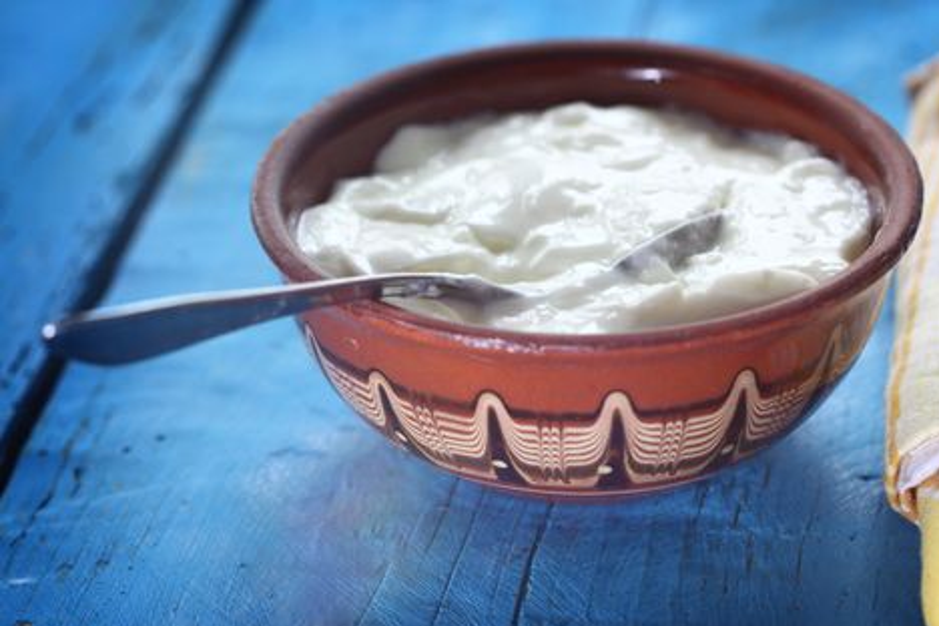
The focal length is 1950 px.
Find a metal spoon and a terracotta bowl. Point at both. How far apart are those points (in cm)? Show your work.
Metal spoon: pixel (299, 297), depth ≈ 40.1 cm
Terracotta bowl: pixel (620, 374), depth ≈ 39.9 cm
Offset across the image ≈ 6.8 cm
Depth offset = 40.1 - 39.9 = 0.2 cm
Distance = sqrt(offset across the image^2 + depth offset^2) = sqrt(6.8^2 + 0.2^2) = 6.8 cm
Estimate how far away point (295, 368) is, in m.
0.510
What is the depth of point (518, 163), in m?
0.481
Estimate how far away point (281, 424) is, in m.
0.488
